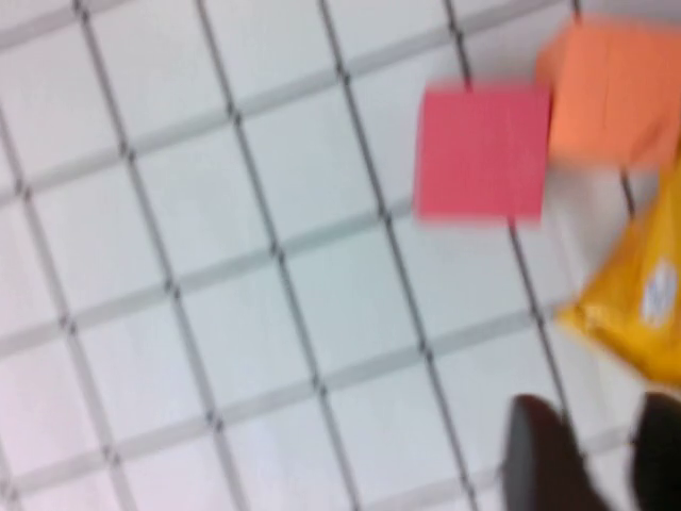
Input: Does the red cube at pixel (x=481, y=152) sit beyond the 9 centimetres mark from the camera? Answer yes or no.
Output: yes
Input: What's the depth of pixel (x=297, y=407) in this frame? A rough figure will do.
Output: The photo places pixel (x=297, y=407) at a depth of 23 centimetres.
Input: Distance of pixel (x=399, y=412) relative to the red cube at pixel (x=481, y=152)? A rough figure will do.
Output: The distance from the red cube at pixel (x=481, y=152) to pixel (x=399, y=412) is 9 centimetres.
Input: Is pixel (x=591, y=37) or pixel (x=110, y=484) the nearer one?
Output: Between pixel (x=591, y=37) and pixel (x=110, y=484), the one closer to the camera is pixel (x=591, y=37).
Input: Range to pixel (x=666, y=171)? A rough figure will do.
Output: Pixel (x=666, y=171) is at a depth of 19 centimetres.
